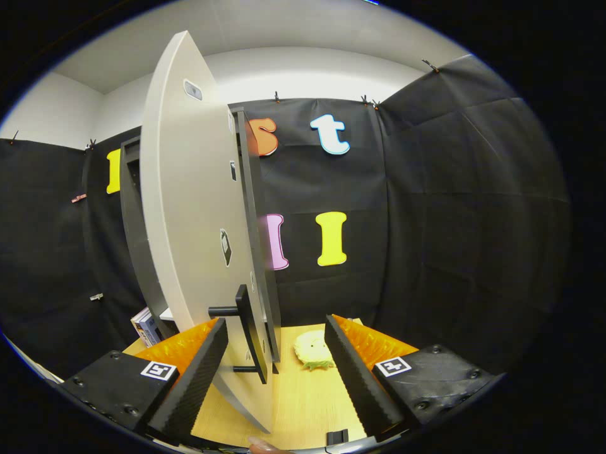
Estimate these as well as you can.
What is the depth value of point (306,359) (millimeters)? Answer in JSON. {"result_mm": 553}
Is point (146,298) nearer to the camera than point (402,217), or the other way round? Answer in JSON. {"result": "point (146,298)"}
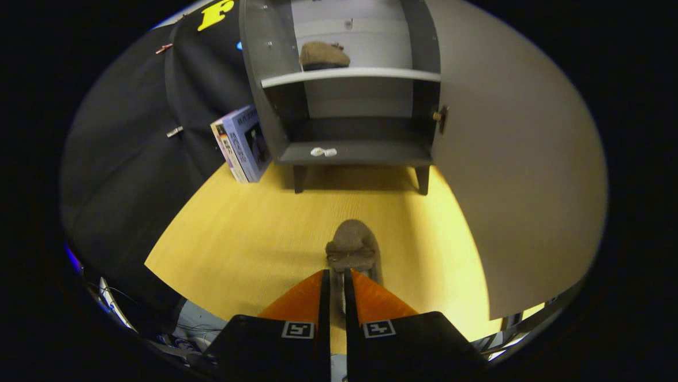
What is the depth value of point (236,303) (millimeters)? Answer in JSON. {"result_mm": 254}
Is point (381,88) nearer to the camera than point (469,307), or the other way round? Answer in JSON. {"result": "point (469,307)"}
